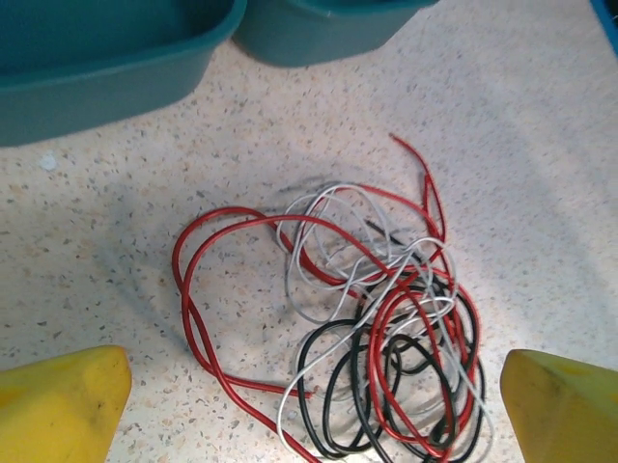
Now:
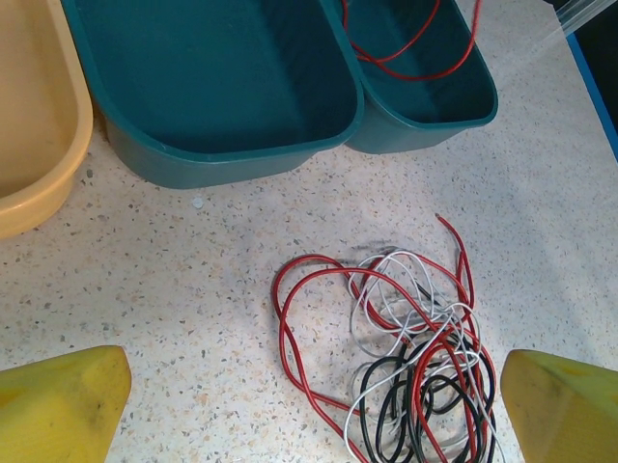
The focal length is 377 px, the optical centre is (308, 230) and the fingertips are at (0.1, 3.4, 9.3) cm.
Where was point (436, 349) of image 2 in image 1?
[400, 300]
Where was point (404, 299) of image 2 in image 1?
[352, 245]
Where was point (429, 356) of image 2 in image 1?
[390, 310]
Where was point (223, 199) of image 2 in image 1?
[87, 153]
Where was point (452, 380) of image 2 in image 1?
[417, 338]
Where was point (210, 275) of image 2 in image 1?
[77, 256]
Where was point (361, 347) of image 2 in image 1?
[301, 313]
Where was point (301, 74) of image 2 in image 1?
out of view
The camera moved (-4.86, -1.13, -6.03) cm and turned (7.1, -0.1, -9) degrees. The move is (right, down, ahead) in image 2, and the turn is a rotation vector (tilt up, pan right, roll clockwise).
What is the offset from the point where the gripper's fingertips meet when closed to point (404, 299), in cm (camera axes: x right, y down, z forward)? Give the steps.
Match in image 1: (352, 245)
Lens distortion: small
Corrected for the turn = (352, 245) rotated by (-7.1, 0.1, 9) degrees = (347, 299)
Disparity in x = 347 - 404 = -57 px
Pixels from centre = 347 - 308 = 39 px
Depth = (focal length * move right - pixels from centre * move ahead) / disparity = (377 * (-4.86) - 39 * (-6.03)) / (-57) = (-1832.22 - (-235.17)) / (-57) = -1597.05 / (-57) = 28.0 cm
Right of the camera = (x - centre x) * depth / focal length = (404 - 308) * 28.0 / 377 = 7.1 cm
Down from the camera = (y - centre y) * depth / focal length = (299 - 230) * 28.0 / 377 = 5.1 cm
Offset = (right, down, depth) - fingertips = (7.1, 5.1, 28.0) - (0.1, 3.4, 9.3) = (7.0, 1.7, 18.7) cm
Is that point where the fingertips would close? no
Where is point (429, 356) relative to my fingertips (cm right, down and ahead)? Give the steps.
Match in image 1: (390, 310)
Lens distortion: small
Corrected for the turn = (390, 310) rotated by (-7.1, 0.1, 9) degrees = (376, 373)
Disparity in x = 376 - 429 = -53 px
Pixels from centre = 376 - 308 = 68 px
Depth = (focal length * move right - pixels from centre * move ahead) / disparity = (377 * (-4.86) - 68 * (-6.03)) / (-53) = (-1832.22 - (-410.04)) / (-53) = -1422.18 / (-53) = 26.8 cm
Right of the camera = (x - centre x) * depth / focal length = (429 - 308) * 26.8 / 377 = 8.6 cm
Down from the camera = (y - centre y) * depth / focal length = (356 - 230) * 26.8 / 377 = 9.0 cm
Offset = (right, down, depth) - fingertips = (8.6, 9.0, 26.8) - (0.1, 3.4, 9.3) = (8.5, 5.6, 17.5) cm
Is that point where the fingertips would close? no
